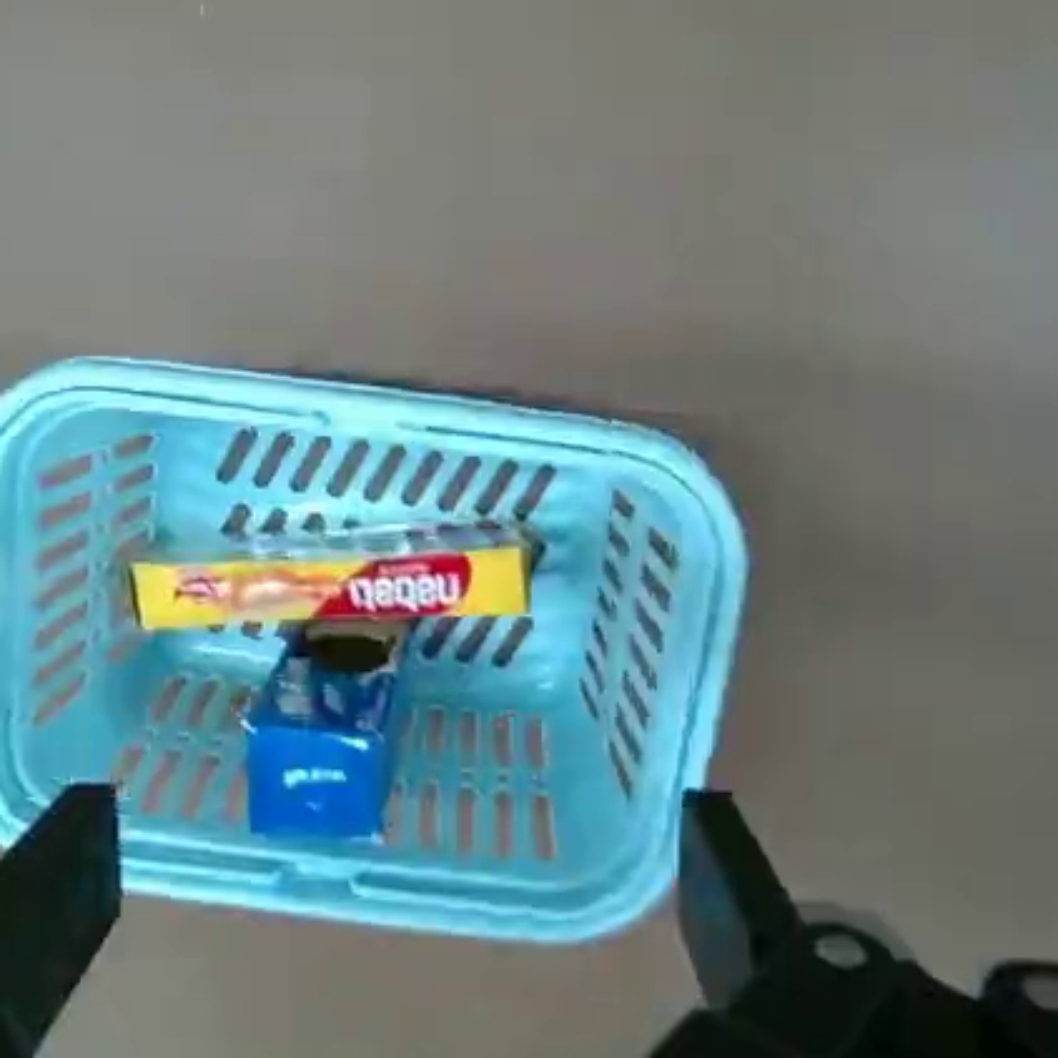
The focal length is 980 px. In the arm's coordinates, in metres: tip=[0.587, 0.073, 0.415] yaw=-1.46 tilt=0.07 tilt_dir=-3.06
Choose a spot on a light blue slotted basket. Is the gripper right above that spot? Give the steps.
Light blue slotted basket: pixel (565, 720)
Where the gripper would land: (455, 434)
Offset right in the picture ~ 0.064 m
Offset up in the picture ~ -0.165 m
Picture right, in the arm's axes = (cos(yaw), sin(yaw)) = (cos(-1.46), sin(-1.46)) = (0.111, -0.994)
Picture up, in the arm's axes = (-sin(yaw), cos(yaw)) = (0.994, 0.111)
Move = offset right * picture right + offset up * picture up = 0.064 * (0.111, -0.994) + (-0.165) * (0.994, 0.111) = (-0.157, -0.082) m
Target = tip + move = (0.587, 0.073) + (-0.157, -0.082) = (0.430, -0.009) m
Distance to move = sqrt((-0.157)**2 + (-0.082)**2) = 0.177 m
Lined up (within 0.02 m)? 0.177 >= 0.02, so no
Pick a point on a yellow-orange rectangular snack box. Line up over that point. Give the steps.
Yellow-orange rectangular snack box: pixel (460, 570)
Where the gripper would land: (455, 434)
Offset right in the picture ~ 0.004 m
Offset up in the picture ~ -0.055 m
Picture right, in the arm's axes = (cos(yaw), sin(yaw)) = (cos(-1.46), sin(-1.46)) = (0.111, -0.994)
Picture up, in the arm's axes = (-sin(yaw), cos(yaw)) = (0.994, 0.111)
Move = offset right * picture right + offset up * picture up = 0.004 * (0.111, -0.994) + (-0.055) * (0.994, 0.111) = (-0.054, -0.010) m
Target = tip + move = (0.587, 0.073) + (-0.054, -0.010) = (0.533, 0.063) m
Distance to move = sqrt((-0.054)**2 + (-0.010)**2) = 0.055 m
Lined up before the move (within 0.02 m)? 0.055 >= 0.02, so no
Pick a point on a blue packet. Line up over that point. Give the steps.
Blue packet: pixel (327, 713)
Where the gripper would land: (455, 434)
Offset right in the picture ~ -0.054 m
Offset up in the picture ~ -0.104 m
Picture right, in the arm's axes = (cos(yaw), sin(yaw)) = (cos(-1.46), sin(-1.46)) = (0.111, -0.994)
Picture up, in the arm's axes = (-sin(yaw), cos(yaw)) = (0.994, 0.111)
Move = offset right * picture right + offset up * picture up = -0.054 * (0.111, -0.994) + (-0.104) * (0.994, 0.111) = (-0.109, 0.042) m
Target = tip + move = (0.587, 0.073) + (-0.109, 0.042) = (0.478, 0.115) m
Distance to move = sqrt((-0.109)**2 + 0.042**2) = 0.117 m
Lined up before the move (within 0.02 m)? 0.117 >= 0.02, so no
